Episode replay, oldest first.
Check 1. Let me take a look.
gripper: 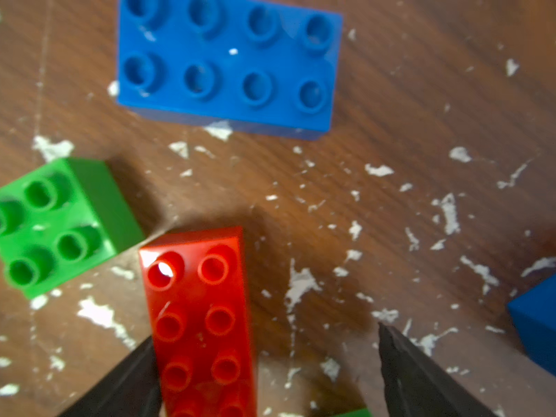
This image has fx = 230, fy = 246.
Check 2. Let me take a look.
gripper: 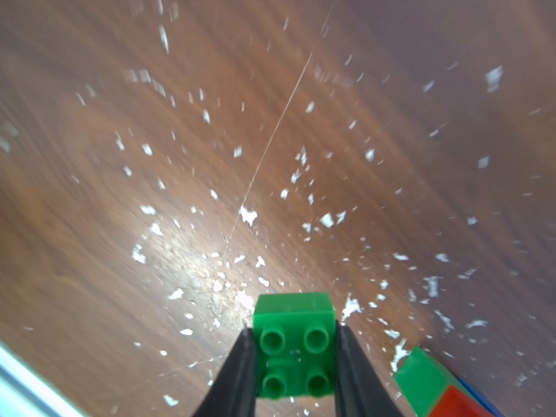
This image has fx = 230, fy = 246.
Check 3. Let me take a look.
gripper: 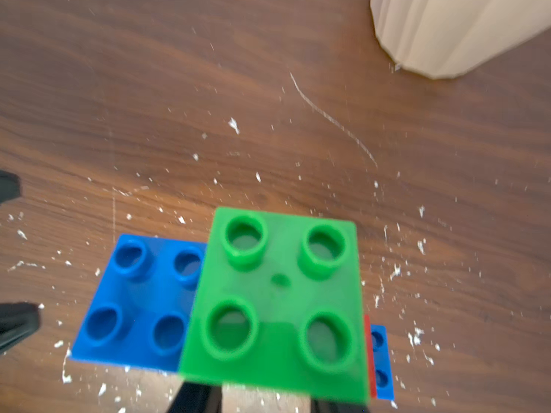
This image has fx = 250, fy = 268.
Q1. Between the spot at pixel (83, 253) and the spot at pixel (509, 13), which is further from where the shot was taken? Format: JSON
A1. {"answer": "spot at pixel (83, 253)"}

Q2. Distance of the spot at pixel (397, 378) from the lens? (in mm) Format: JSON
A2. {"answer_mm": 264}

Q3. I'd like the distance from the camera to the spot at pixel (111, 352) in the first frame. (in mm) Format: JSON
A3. {"answer_mm": 93}

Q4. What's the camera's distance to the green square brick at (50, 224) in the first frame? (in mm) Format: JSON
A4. {"answer_mm": 67}

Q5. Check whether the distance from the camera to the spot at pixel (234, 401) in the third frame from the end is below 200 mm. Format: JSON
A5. {"answer": true}

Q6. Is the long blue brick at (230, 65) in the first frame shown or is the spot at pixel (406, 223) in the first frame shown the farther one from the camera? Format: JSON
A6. {"answer": "spot at pixel (406, 223) in the first frame shown"}

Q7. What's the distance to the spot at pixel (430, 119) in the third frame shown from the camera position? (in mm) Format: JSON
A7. {"answer_mm": 300}

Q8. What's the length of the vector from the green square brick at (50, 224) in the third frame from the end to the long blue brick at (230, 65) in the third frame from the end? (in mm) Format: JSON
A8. {"answer_mm": 69}

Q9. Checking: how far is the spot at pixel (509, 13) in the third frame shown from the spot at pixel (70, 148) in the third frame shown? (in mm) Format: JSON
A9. {"answer_mm": 418}

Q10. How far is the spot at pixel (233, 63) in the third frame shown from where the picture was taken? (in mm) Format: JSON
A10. {"answer_mm": 287}

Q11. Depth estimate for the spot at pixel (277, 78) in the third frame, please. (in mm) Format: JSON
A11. {"answer_mm": 290}

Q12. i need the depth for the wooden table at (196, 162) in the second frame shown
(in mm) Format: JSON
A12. {"answer_mm": 178}

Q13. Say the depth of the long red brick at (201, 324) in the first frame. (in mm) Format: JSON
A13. {"answer_mm": 73}

